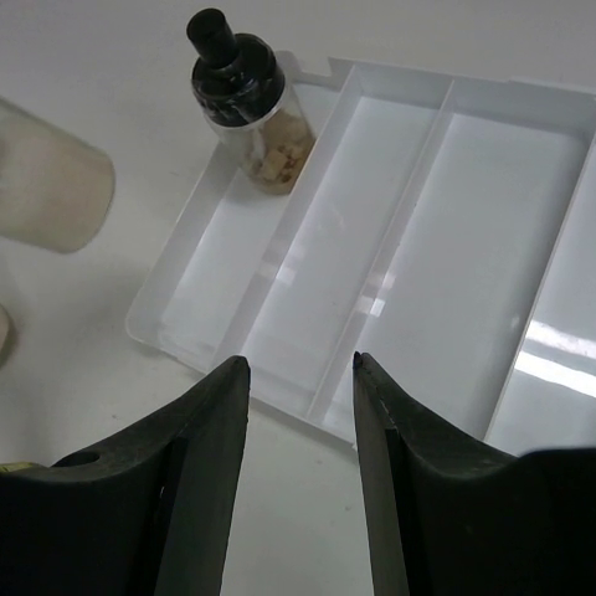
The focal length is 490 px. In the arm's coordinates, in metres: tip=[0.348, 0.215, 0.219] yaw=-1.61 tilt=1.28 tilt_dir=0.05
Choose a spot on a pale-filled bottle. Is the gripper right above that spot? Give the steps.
Pale-filled bottle: at (36, 180)
Spot straight below the gripper: (392, 437)
Offset right in the image ≈ -0.137 m
Offset up in the image ≈ 0.105 m
Image right, in the arm's axes = (cos(yaw), sin(yaw)) = (cos(-1.61), sin(-1.61)) = (-0.039, -0.999)
Image up, in the arm's axes = (-sin(yaw), cos(yaw)) = (0.999, -0.039)
Move = offset right × image right + offset up × image up = -0.137 × (-0.039, -0.999) + 0.105 × (0.999, -0.039) = (0.110, 0.133) m
Goal = tip + move = (0.348, 0.215) + (0.110, 0.133) = (0.458, 0.348) m
Length of the move = √(0.110² + 0.133²) = 0.173 m
Lined up (within 0.02 m)? 0.173 ≥ 0.02, so no
